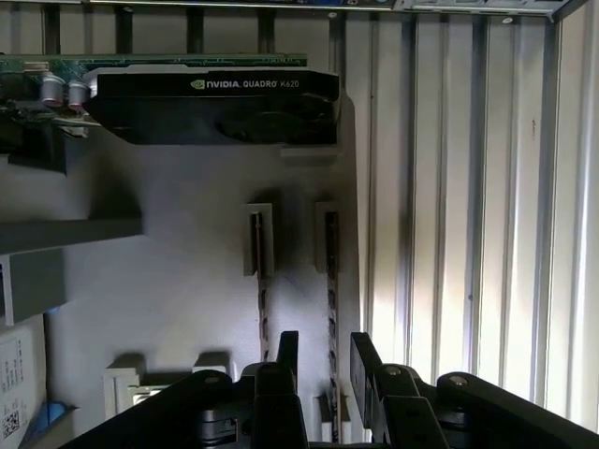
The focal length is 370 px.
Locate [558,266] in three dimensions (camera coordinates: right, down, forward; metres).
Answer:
(0.148, 0.022, 0.210)

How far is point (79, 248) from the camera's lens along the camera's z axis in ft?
0.65

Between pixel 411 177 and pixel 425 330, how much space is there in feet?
0.29

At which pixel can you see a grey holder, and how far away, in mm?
[266, 239], 182 mm

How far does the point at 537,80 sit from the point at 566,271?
109 millimetres

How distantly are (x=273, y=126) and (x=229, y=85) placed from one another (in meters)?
0.03

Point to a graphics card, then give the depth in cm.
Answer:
[216, 98], 12.5 cm

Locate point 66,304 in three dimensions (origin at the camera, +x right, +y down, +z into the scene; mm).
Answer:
(-127, 41, 199)

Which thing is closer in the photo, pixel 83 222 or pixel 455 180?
pixel 83 222

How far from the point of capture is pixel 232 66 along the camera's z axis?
12.5 cm

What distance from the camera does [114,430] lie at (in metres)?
0.08

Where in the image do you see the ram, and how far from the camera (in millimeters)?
(329,310), 198 millimeters

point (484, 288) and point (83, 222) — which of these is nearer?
point (83, 222)

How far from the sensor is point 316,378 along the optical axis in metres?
0.20

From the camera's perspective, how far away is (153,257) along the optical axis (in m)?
0.20

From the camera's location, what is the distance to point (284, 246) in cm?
19.9

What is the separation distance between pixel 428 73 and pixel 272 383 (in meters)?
0.18

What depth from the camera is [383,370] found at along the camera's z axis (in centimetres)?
11.5

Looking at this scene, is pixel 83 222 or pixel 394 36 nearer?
pixel 83 222

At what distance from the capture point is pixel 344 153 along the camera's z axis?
19.8cm
